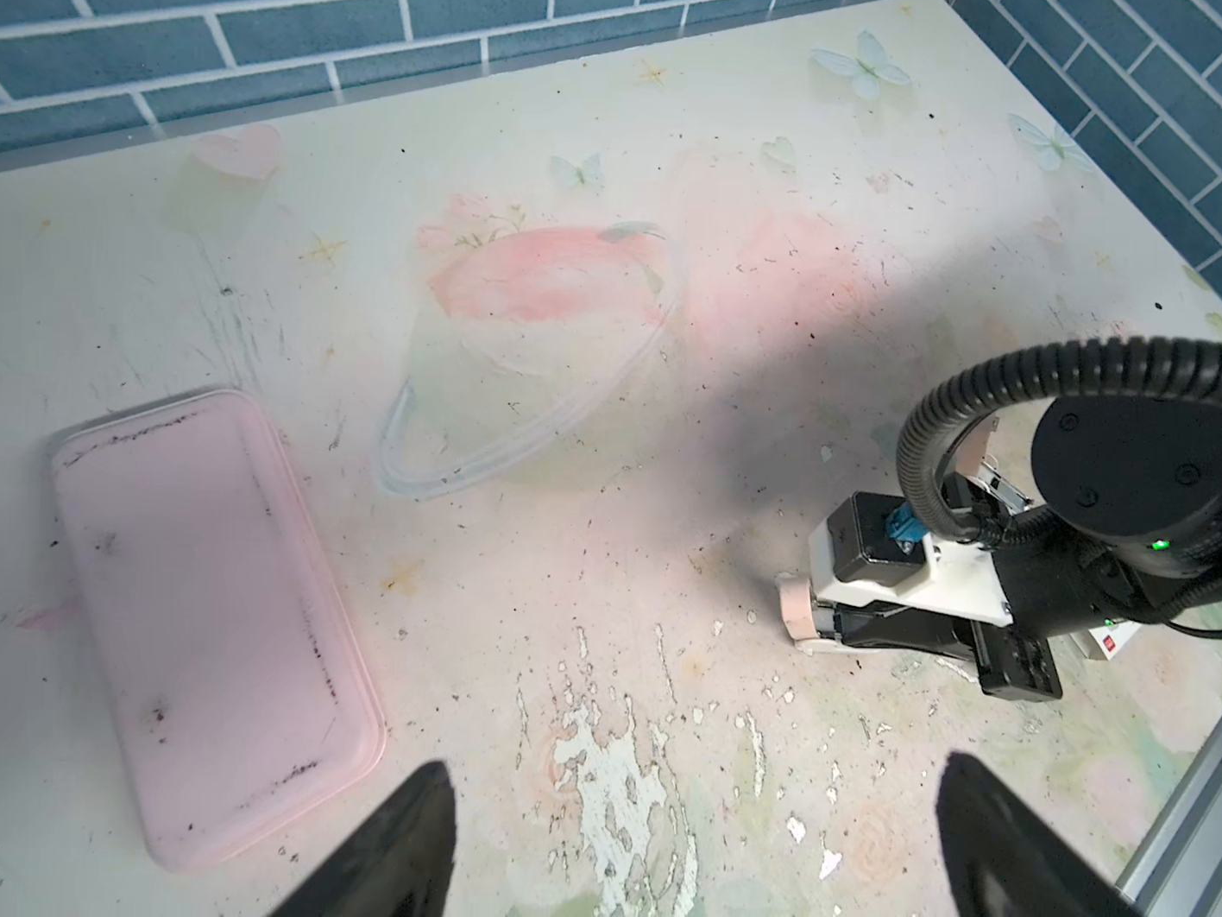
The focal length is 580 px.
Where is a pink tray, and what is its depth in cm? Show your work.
Pixel: (246, 713)
Opposite edges: (164, 406), (277, 827)
Apparent span = √((277 − 164)² + (827 − 406)²) = 436 px
Real span ≈ 20.4 cm
Depth = focal length × real span / apparent span = 580 × 20.4 / 436 = 27.1 cm
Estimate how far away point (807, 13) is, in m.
0.684
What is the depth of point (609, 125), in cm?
50.2
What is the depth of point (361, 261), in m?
0.395
